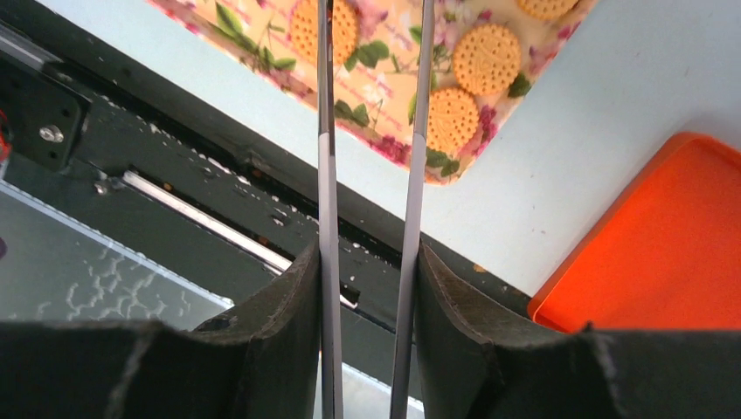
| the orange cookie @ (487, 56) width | 2 in. |
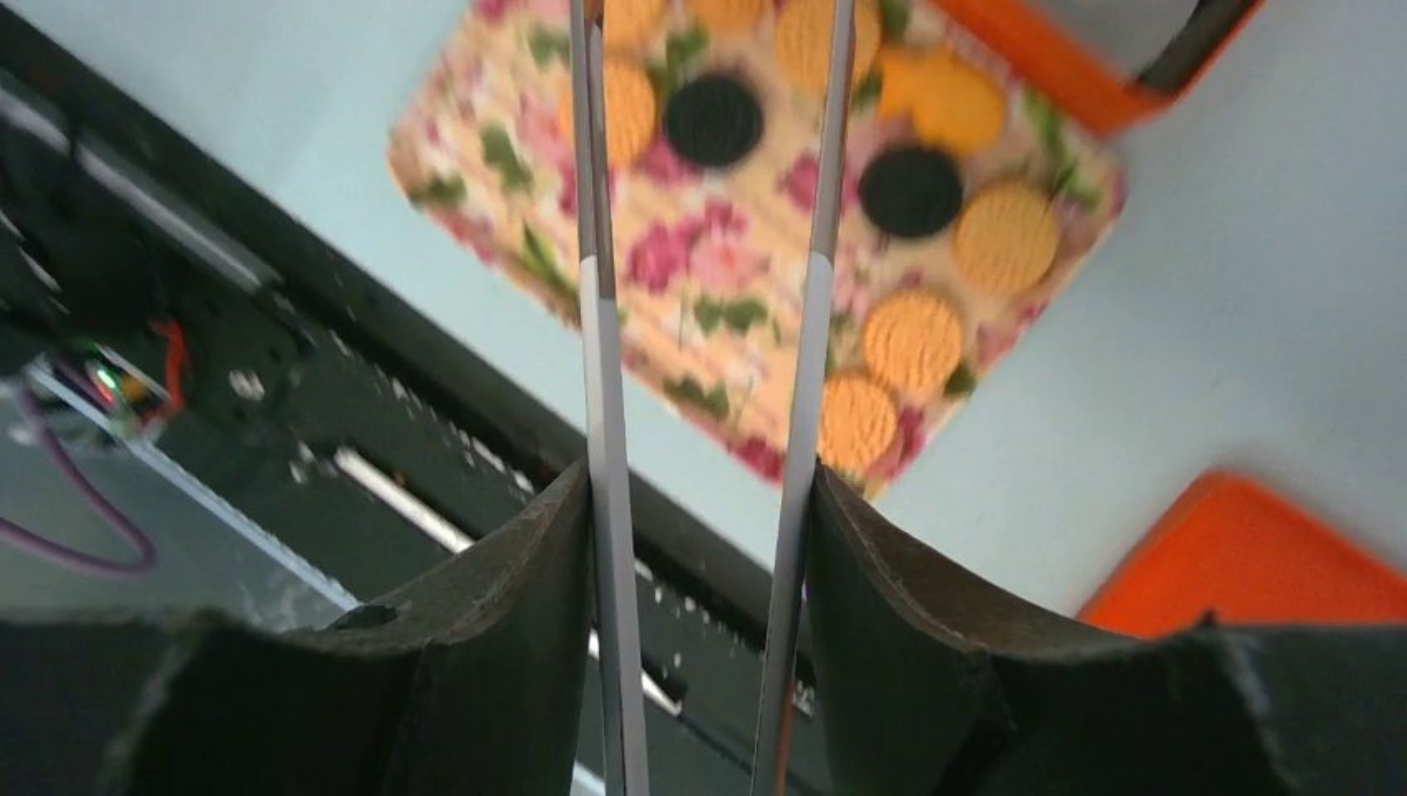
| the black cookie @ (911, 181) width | 2 in. |
